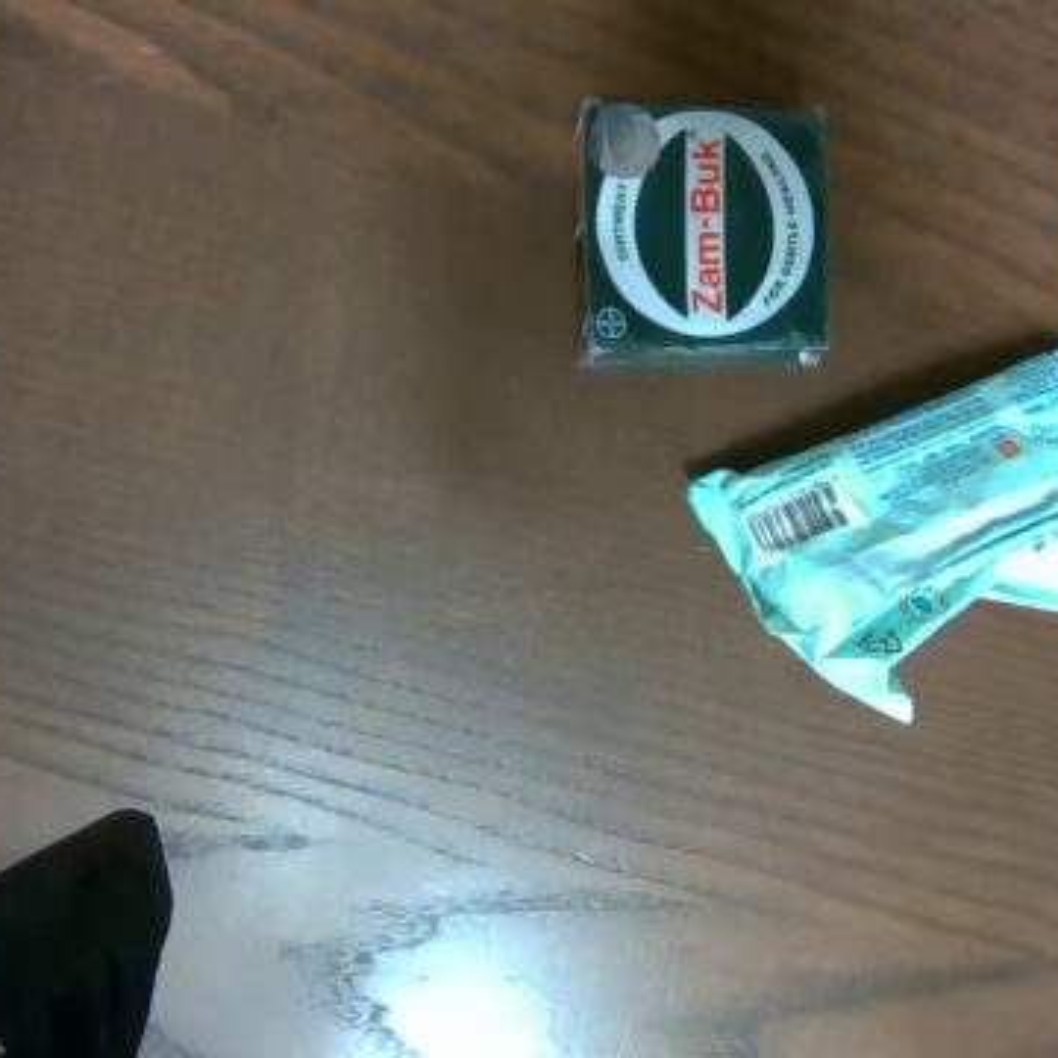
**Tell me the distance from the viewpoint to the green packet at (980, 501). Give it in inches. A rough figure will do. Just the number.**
9

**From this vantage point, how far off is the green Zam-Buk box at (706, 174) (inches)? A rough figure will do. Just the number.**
9

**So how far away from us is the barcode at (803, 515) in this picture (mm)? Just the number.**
244

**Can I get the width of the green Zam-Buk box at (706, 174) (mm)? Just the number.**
62

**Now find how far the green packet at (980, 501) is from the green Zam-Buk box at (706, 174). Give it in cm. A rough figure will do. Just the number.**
11

